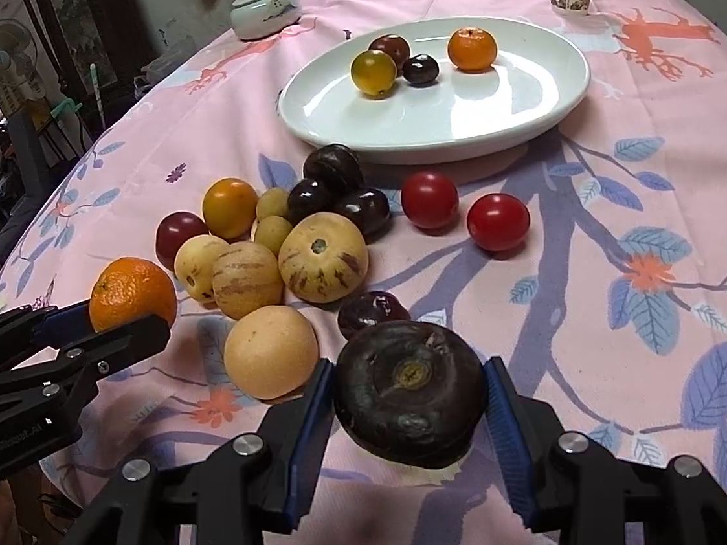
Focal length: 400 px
1. Give me the width of the large dark fruit seen at (412, 386), please.
[a] 4.2 centimetres
[b] 0.9 centimetres
[c] 9.3 centimetres
[d] 1.9 centimetres
a
2. For this photo, is the plate or the large dark fruit seen at (412, 386) closer to the camera?
[a] the plate
[b] the large dark fruit
b
